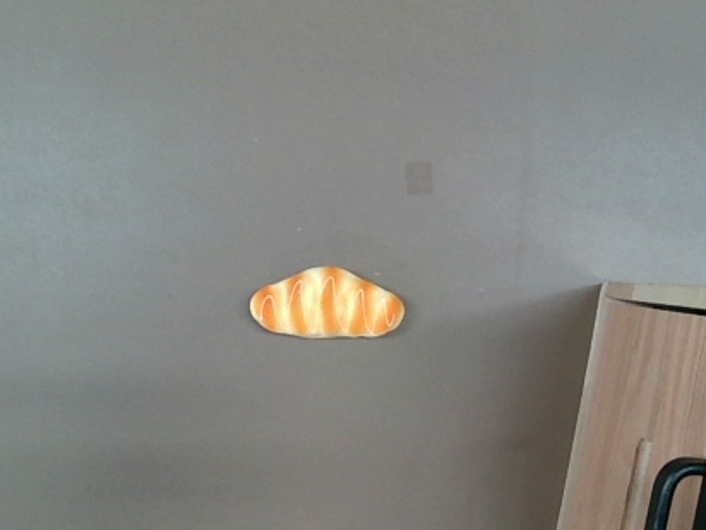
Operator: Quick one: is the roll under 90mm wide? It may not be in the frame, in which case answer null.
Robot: yes
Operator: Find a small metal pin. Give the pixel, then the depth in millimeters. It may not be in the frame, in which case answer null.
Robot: null
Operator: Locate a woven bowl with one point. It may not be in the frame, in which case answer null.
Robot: null
